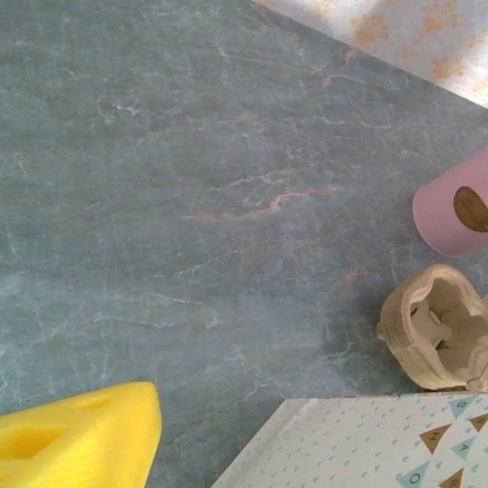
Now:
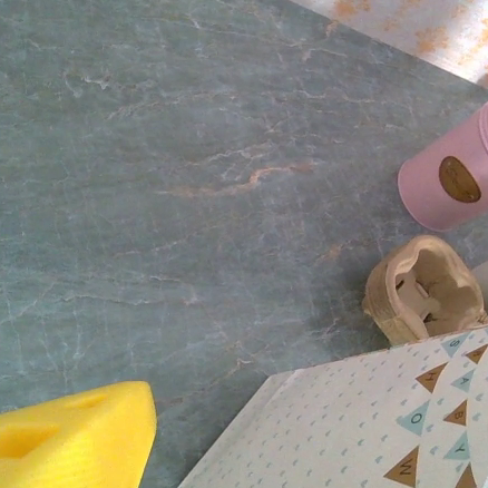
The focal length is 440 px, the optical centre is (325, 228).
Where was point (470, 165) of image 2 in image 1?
[485, 196]
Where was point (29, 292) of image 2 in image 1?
[60, 314]
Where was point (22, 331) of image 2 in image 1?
[53, 352]
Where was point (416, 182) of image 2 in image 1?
[430, 209]
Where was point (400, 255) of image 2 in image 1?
[415, 284]
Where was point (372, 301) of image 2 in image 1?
[387, 329]
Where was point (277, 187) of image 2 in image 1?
[296, 213]
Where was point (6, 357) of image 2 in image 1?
[37, 376]
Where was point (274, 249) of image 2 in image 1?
[292, 273]
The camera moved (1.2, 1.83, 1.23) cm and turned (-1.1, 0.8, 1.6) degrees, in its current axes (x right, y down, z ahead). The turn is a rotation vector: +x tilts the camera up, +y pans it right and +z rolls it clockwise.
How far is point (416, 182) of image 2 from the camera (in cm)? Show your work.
Same point in image 1: (430, 209)
Lens distortion: small
Without the rotation = (430, 209) rotated by (1.1, -0.8, -1.6) degrees = (423, 198)
Shift in y = 198 − 182 = 16 px
Pixels from centre = 198 − 228 = -30 px
Depth = (focal length × move down − pixels from centre × move ahead) ÷ shift = (440 × 1.83 − (-30) × 1.23) ÷ 16 = (805.2 − (-36.9)) ÷ 16 = 842.1 ÷ 16 = 52.6 cm
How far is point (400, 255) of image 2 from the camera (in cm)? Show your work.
Same point in image 1: (415, 284)
Lens distortion: small
Without the rotation = (415, 284) rotated by (1.1, -0.8, -1.6) degrees = (410, 273)
Shift in y = 273 − 255 = 18 px
Pixels from centre = 273 − 228 = 45 px
Depth = (focal length × move down − pixels from centre × move ahead) ÷ shift = (440 × 1.83 − 45 × 1.23) ÷ 18 = (805.2 − 55.35) ÷ 18 = 749.85 ÷ 18 = 41.7 cm
